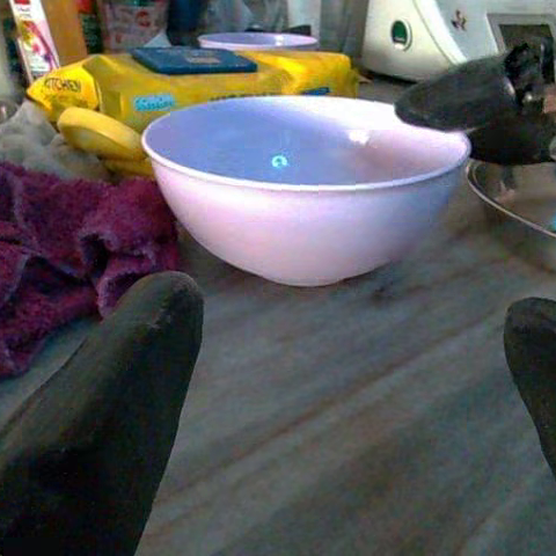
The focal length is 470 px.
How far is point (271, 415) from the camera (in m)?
0.144
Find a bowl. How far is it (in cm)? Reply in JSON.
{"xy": [297, 197], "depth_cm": 16.6}
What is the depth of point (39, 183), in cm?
22.0
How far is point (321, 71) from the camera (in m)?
0.391
